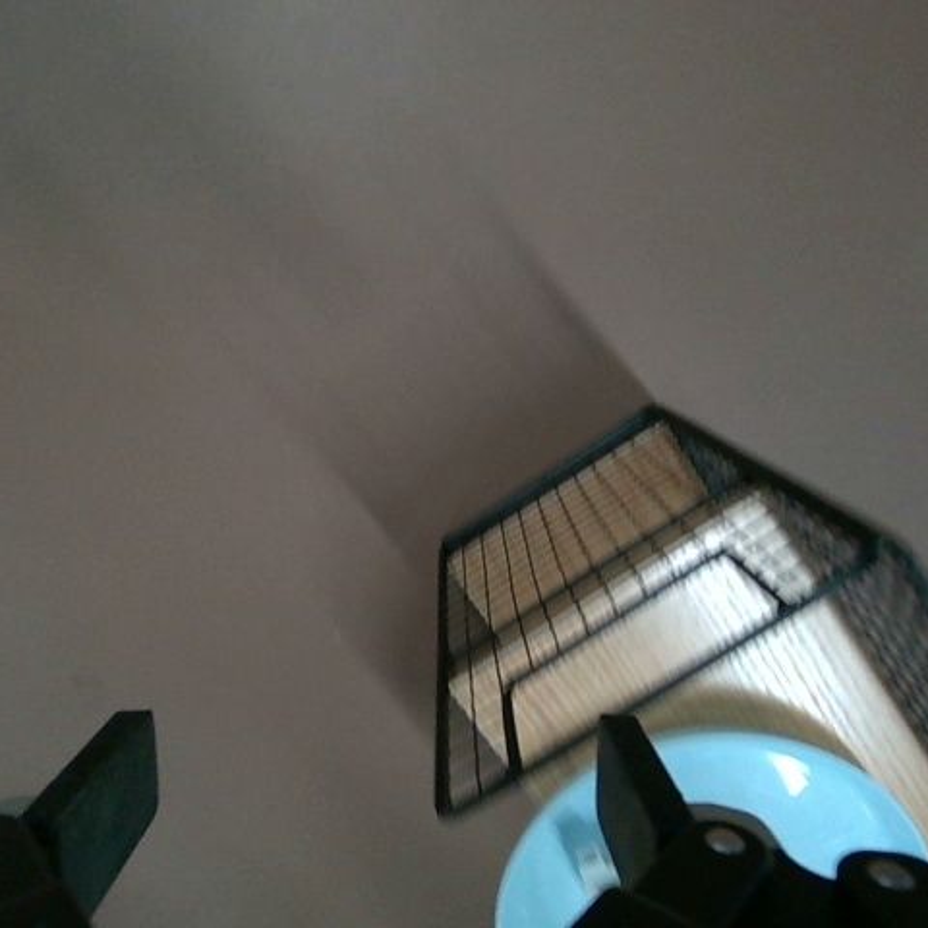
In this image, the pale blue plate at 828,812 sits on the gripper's right.
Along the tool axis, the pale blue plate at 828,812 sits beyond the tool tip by 5.9 inches.
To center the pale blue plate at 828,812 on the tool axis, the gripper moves 7.3 inches to the right and 3.9 inches down.
